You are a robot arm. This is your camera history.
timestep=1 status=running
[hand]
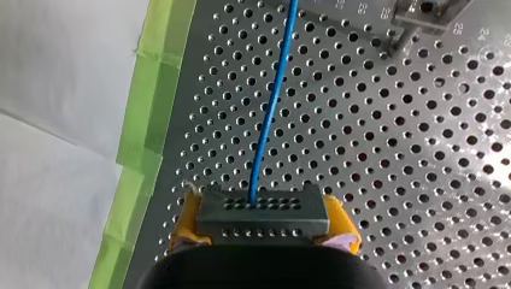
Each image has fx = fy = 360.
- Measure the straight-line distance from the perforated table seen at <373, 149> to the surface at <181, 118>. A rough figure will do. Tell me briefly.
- Looks like 19cm.
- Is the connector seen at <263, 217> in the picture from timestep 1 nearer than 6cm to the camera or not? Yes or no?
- No
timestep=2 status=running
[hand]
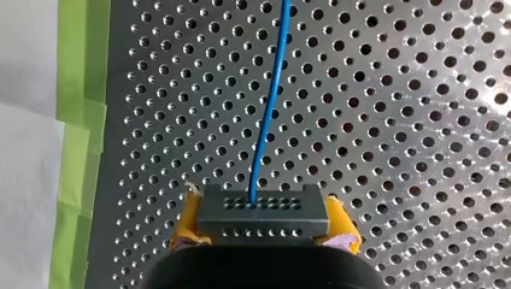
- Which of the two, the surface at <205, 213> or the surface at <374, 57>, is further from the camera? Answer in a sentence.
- The surface at <374, 57> lies farther out.
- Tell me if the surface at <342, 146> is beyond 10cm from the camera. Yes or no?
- Yes
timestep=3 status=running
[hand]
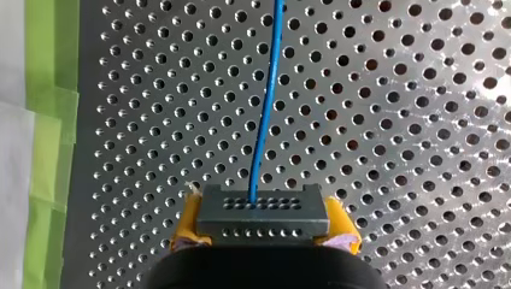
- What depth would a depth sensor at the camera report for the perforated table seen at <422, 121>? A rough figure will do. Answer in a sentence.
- The perforated table seen at <422, 121> sits about 26cm away.
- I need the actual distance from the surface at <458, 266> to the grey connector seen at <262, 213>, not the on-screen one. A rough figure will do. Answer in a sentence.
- I'd say 25cm.
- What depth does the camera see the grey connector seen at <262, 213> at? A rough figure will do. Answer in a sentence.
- Its depth is about 11cm.
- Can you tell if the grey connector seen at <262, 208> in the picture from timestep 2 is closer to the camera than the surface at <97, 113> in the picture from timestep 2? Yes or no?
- Yes
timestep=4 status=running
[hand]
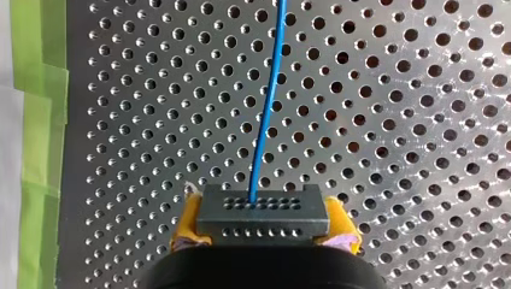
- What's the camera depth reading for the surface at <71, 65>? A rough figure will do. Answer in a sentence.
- It's roughly 29cm from the lens.
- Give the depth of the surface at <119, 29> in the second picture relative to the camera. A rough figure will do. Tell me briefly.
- Maybe 31cm.
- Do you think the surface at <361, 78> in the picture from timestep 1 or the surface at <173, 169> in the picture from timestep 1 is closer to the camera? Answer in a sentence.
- The surface at <361, 78> in the picture from timestep 1 is closest.
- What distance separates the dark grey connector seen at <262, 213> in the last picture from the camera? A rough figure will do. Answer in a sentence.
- That's 11cm.
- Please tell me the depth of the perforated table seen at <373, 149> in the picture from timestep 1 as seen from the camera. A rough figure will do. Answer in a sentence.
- It's 33cm away.
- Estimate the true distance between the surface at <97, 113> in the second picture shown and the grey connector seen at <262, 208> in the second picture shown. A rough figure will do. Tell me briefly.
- Roughly 27cm.
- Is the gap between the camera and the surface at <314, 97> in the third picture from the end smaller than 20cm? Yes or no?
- No
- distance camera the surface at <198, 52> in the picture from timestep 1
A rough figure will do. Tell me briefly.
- 36cm, roughly.
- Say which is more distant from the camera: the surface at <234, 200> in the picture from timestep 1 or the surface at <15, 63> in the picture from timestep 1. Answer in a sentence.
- The surface at <15, 63> in the picture from timestep 1 is further.
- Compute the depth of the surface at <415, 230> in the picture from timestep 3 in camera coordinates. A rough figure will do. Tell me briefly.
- 29cm.
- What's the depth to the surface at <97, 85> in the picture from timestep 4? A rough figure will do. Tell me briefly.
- Roughly 29cm from the viewpoint.
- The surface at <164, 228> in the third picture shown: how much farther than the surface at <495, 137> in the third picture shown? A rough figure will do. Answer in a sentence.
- My estimate is 7cm.
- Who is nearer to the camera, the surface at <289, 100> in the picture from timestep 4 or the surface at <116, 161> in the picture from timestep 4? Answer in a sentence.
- It looks like the surface at <289, 100> in the picture from timestep 4 is nearer.
